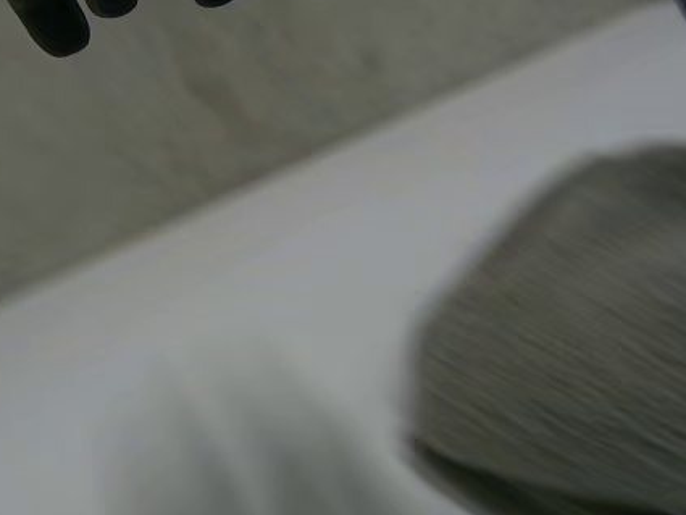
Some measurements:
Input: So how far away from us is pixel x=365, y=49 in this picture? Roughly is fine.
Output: 68 centimetres
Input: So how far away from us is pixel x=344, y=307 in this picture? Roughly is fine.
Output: 41 centimetres
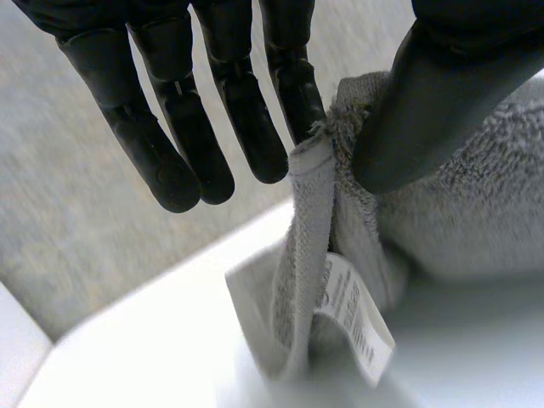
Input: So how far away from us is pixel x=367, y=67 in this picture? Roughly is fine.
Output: 66 centimetres
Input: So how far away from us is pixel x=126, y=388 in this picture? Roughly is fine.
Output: 33 centimetres
